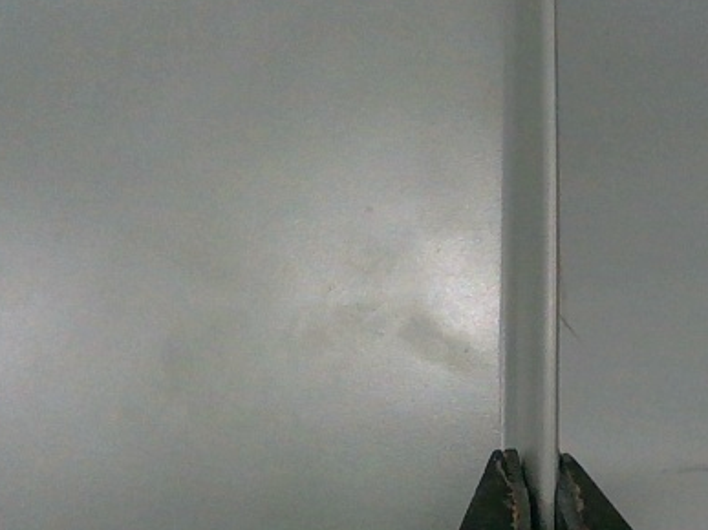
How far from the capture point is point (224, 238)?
13.1 cm

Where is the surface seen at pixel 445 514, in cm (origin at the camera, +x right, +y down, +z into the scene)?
(1.3, 3.6, 10.5)

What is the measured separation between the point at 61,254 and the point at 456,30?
0.081 m

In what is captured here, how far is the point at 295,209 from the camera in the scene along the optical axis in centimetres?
12.8

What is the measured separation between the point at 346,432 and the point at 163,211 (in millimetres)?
54

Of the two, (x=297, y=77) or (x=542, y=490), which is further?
(x=297, y=77)

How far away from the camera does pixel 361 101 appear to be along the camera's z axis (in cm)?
12.9

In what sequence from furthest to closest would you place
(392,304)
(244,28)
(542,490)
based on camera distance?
1. (244,28)
2. (392,304)
3. (542,490)

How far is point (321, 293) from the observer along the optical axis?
0.121 meters

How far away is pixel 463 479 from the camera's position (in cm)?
10.5

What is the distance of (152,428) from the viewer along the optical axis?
12.4 cm

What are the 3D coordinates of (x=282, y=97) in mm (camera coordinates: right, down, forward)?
(-12, -30, 135)

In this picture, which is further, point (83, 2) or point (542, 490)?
point (83, 2)

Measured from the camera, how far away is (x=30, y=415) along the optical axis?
0.134 m

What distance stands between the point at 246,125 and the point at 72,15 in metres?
0.051

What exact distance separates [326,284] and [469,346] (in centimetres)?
2.6

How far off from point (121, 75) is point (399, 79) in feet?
0.185

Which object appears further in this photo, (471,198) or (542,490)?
(471,198)

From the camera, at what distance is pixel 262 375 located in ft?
0.395

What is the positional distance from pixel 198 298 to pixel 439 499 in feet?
0.175

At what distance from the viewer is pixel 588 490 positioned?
82 millimetres

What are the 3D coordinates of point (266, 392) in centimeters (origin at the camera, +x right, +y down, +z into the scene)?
(-1.4, 2.0, 11.9)

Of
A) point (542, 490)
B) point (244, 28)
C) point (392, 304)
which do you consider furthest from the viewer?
point (244, 28)
